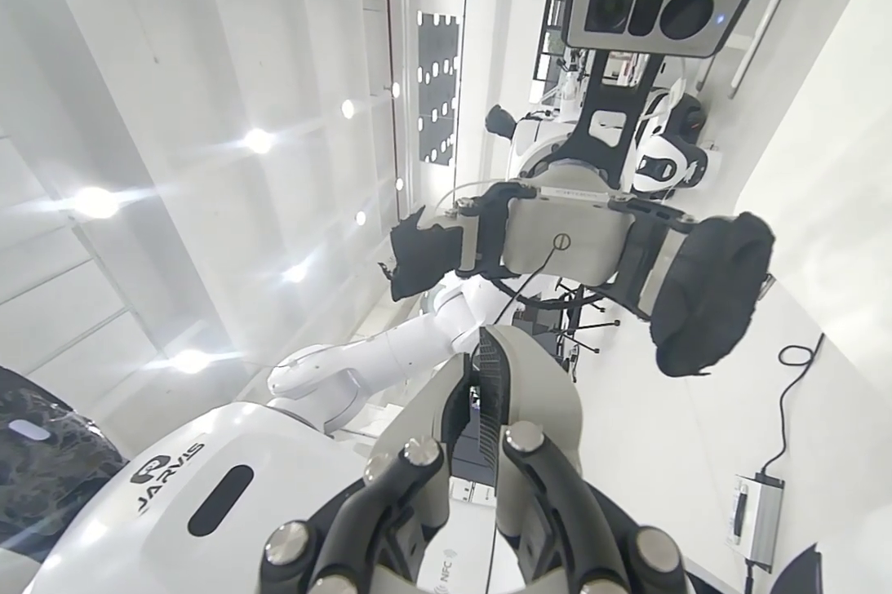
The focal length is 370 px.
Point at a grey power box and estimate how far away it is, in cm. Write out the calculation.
Position in the image: (757, 498)
Opposite edges: (748, 560), (760, 475)
Apparent size = √((760 − 748)² + (560 − 475)²) = 86 px
Real size ≈ 26.8 cm
Distance = focal length × real size ÷ apparent size = 370 × 26.8 ÷ 86 = 115.3 cm
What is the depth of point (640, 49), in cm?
15.6
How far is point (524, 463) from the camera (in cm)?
8.1
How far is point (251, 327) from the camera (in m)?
5.028
